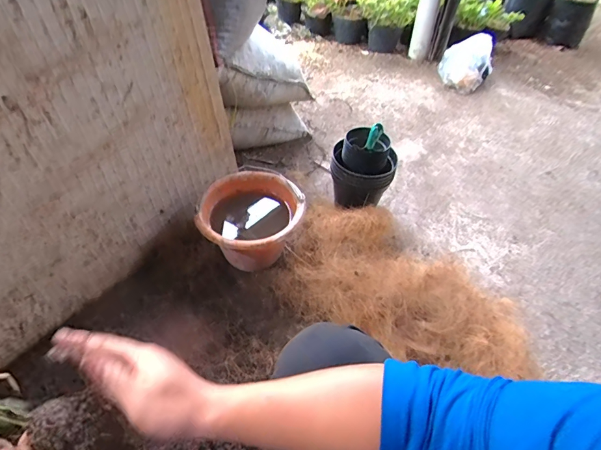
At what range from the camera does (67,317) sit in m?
0.848

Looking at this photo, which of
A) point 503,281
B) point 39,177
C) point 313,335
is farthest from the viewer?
point 503,281

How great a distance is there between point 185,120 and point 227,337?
50.6cm

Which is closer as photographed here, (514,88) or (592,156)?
(592,156)

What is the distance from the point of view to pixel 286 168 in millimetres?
1234

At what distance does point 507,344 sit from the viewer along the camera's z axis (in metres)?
0.826

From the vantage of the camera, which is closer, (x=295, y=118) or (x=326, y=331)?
(x=326, y=331)

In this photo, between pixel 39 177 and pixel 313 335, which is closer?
pixel 313 335

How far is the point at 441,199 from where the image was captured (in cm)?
115.9

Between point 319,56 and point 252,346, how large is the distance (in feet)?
4.619

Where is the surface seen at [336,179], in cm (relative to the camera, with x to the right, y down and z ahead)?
(9.4, -12.0, 101.9)

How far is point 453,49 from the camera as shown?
165.8 cm

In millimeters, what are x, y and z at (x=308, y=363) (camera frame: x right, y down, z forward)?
(9, 148, 415)

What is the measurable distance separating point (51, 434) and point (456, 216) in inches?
41.92

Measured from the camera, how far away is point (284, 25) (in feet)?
6.312

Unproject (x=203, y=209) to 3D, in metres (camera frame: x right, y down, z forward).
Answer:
(-0.227, -0.036, 0.908)

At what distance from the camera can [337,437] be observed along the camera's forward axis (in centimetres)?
32.6

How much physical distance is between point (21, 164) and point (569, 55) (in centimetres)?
226.5

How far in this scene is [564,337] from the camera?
88.9cm

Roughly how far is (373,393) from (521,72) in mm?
1967

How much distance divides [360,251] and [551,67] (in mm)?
1553

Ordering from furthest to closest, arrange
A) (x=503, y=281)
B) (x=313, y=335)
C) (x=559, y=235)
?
(x=559, y=235) > (x=503, y=281) > (x=313, y=335)

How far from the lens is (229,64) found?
1.000m
